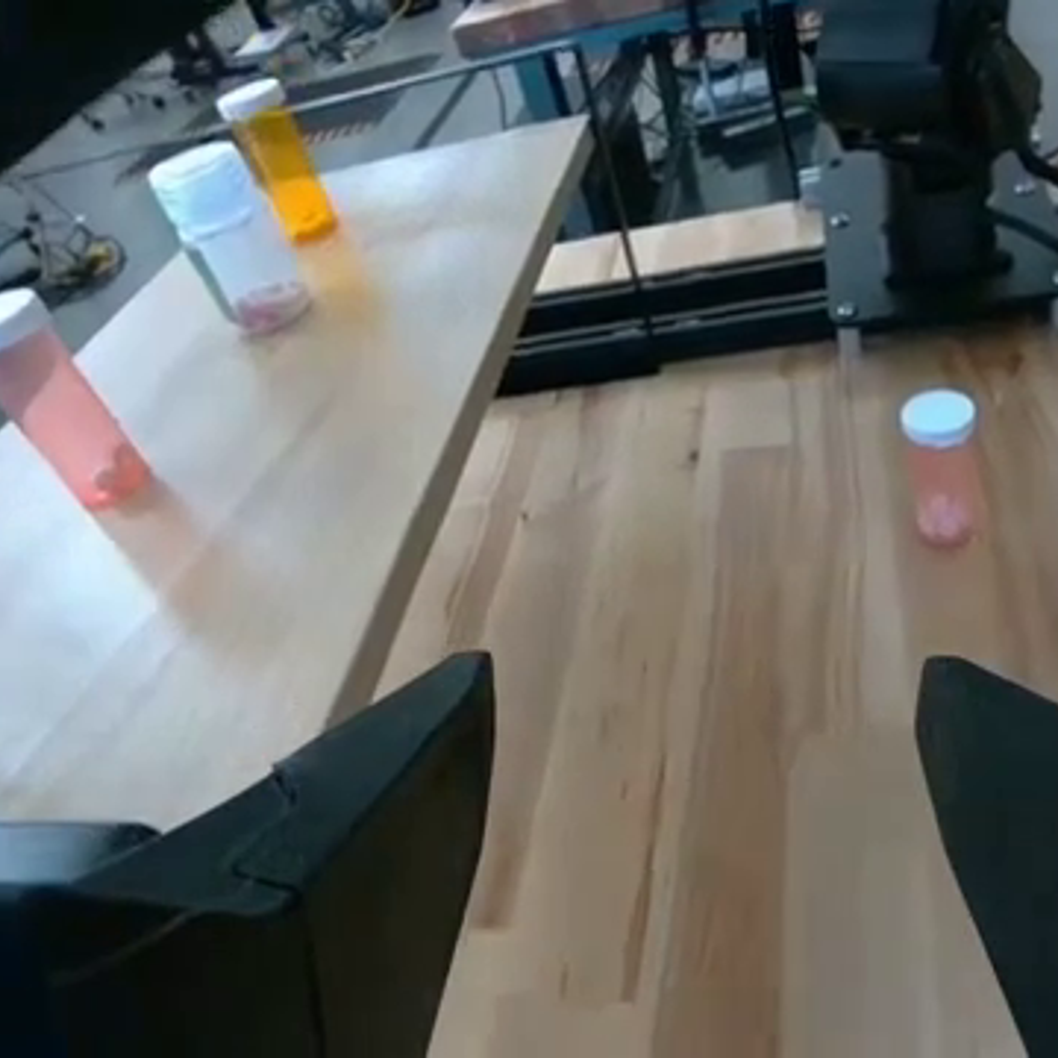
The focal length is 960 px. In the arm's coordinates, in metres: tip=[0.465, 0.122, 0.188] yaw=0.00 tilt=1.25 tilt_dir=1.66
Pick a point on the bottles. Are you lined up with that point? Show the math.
Bottles: at (941, 465)
Where the gripper would land, going straight down: below the picture
Error right in the picture ≈ 0.069 m
Error up in the picture ≈ 0.227 m
Picture right, in the arm's axes = (cos(yaw), sin(yaw)) = (cos(0.00), sin(0.00)) = (1.000, 0.000)
Picture up, in the arm's axes = (-sin(yaw), cos(yaw)) = (0.000, 1.000)
Move = error right × picture right + error up × picture up = 0.069 × (1.000, 0.000) + 0.227 × (0.000, 1.000) = (0.069, 0.227) m
Target = tip + move = (0.465, 0.122) + (0.069, 0.227) = (0.534, 0.349) m
Length of the move = √(0.069² + 0.227²) = 0.237 m
Lined up (within 0.02 m)? 0.237 ≥ 0.02, so no
